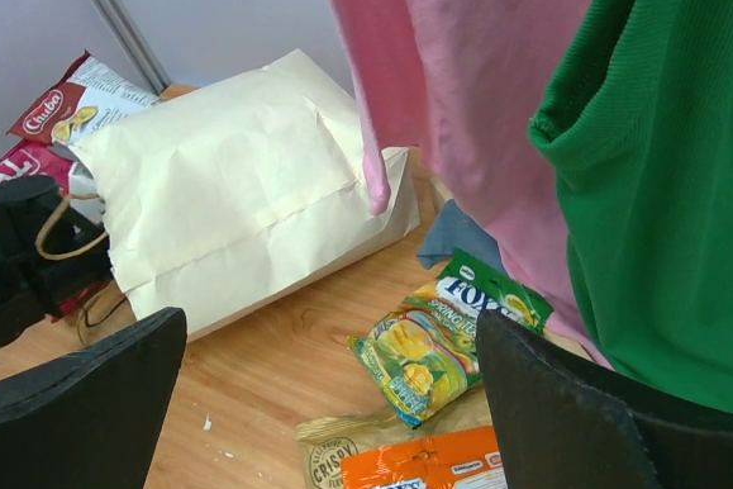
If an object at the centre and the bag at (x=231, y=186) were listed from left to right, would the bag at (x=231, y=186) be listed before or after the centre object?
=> before
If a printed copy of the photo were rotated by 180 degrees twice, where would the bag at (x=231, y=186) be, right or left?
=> left
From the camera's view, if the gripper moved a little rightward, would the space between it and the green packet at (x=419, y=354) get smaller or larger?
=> smaller
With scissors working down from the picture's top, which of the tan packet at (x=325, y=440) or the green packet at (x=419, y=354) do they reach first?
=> the green packet
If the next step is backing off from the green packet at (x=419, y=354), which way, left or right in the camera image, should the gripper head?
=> left
